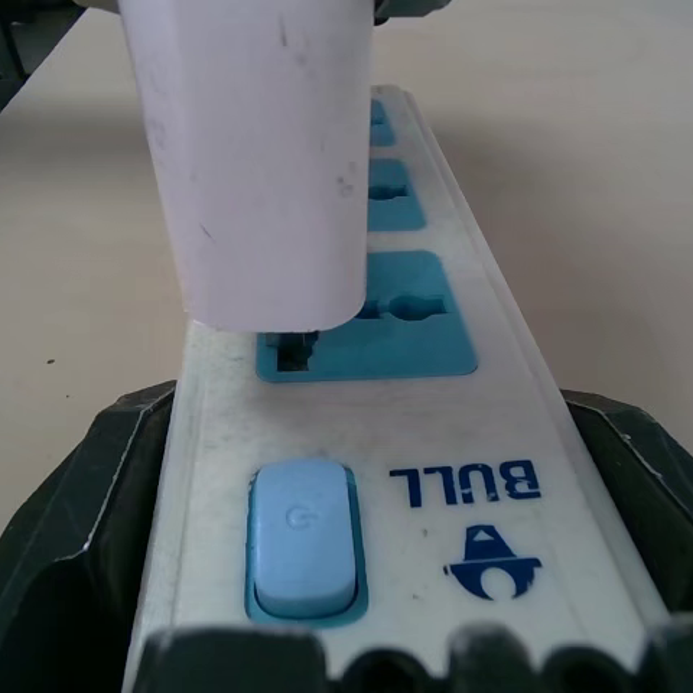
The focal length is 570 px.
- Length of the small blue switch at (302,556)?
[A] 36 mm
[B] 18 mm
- [B] 18 mm
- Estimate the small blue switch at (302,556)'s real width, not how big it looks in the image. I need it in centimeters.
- 1.1 cm
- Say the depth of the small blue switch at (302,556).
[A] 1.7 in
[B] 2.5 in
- [B] 2.5 in
